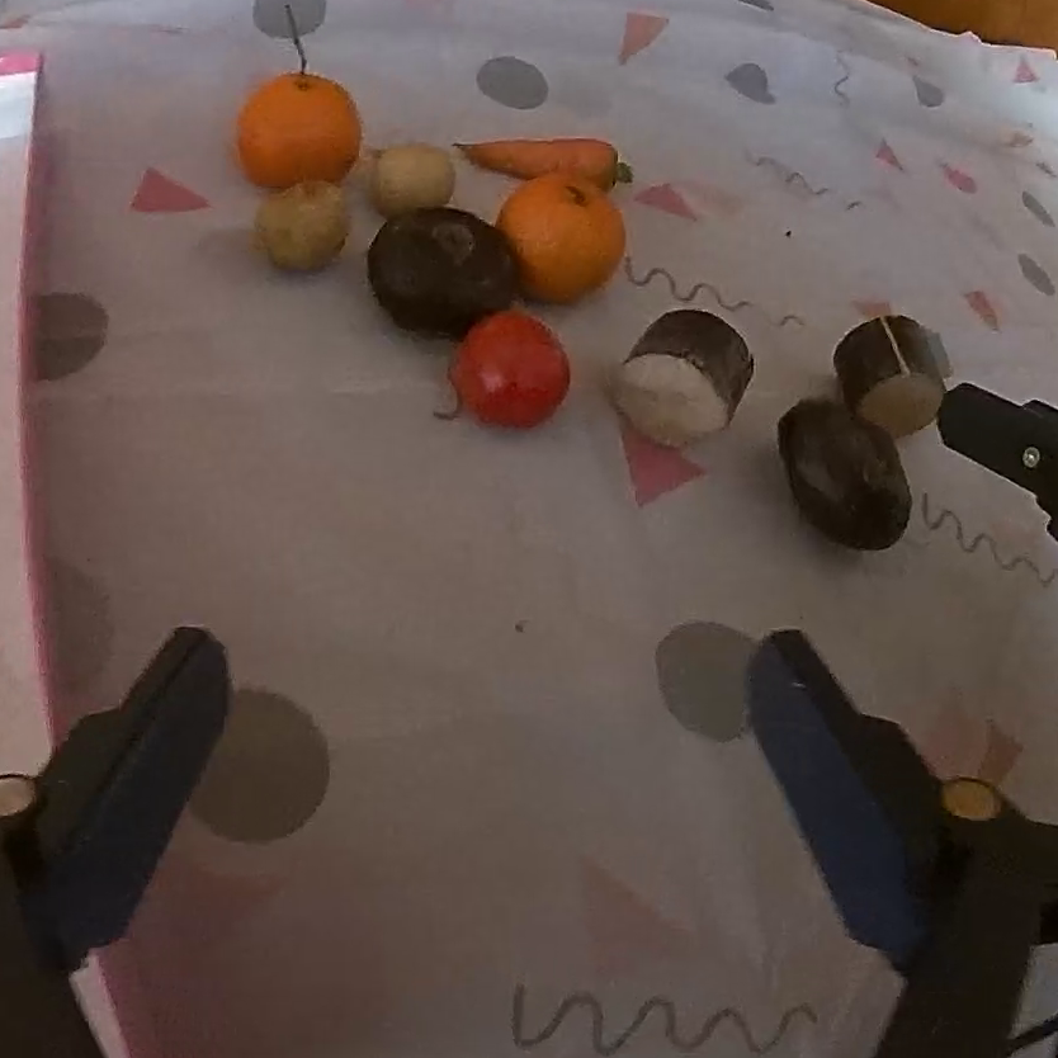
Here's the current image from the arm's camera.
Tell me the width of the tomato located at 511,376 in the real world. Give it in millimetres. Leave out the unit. 28
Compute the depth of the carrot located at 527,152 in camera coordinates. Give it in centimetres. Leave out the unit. 26.5
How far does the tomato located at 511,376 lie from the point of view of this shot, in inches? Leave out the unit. 7.4
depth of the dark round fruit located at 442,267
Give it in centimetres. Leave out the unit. 20.5
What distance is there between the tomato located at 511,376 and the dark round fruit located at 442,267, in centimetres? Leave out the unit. 3.9
